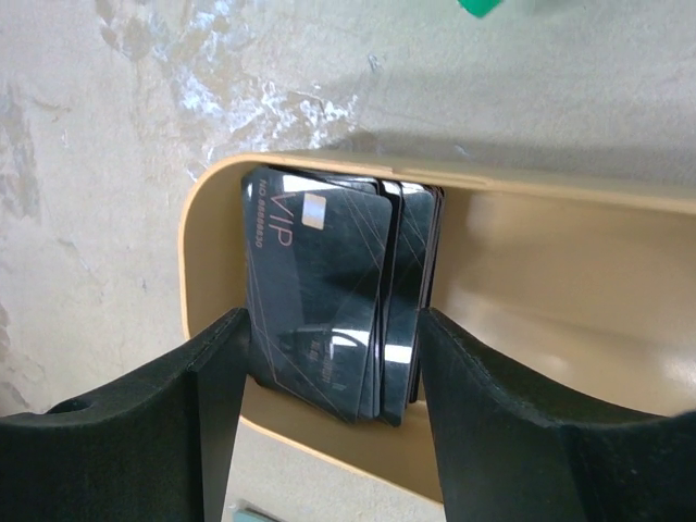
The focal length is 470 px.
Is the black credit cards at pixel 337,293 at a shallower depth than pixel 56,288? yes
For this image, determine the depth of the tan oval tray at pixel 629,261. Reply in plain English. 13.8 centimeters or so.
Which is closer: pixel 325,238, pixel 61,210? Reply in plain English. Pixel 325,238 is closer to the camera.
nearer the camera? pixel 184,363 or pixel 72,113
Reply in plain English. It looks like pixel 184,363 is nearer.
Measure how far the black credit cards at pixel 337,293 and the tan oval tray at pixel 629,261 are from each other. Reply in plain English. Estimated: 8.9 centimeters.
